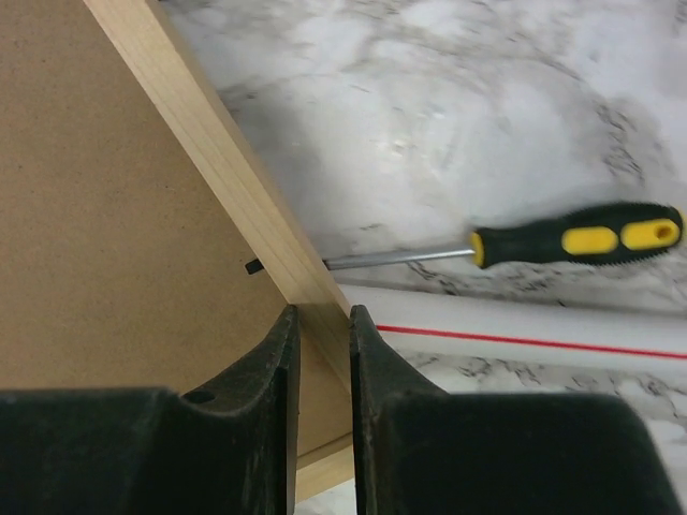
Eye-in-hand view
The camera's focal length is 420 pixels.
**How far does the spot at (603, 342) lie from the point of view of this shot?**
Roughly 17.1 cm from the viewpoint.

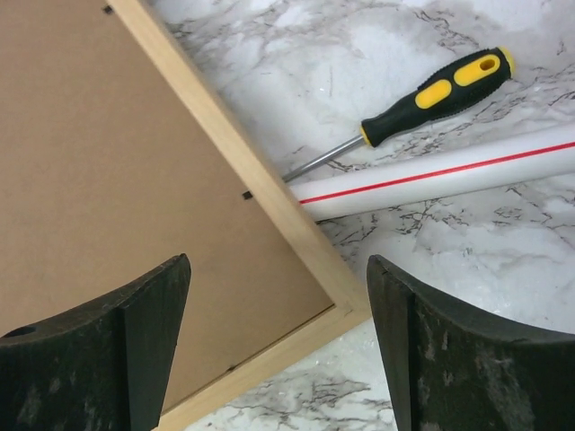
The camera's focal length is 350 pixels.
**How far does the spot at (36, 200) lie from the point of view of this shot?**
Roughly 25.4 cm from the viewpoint.

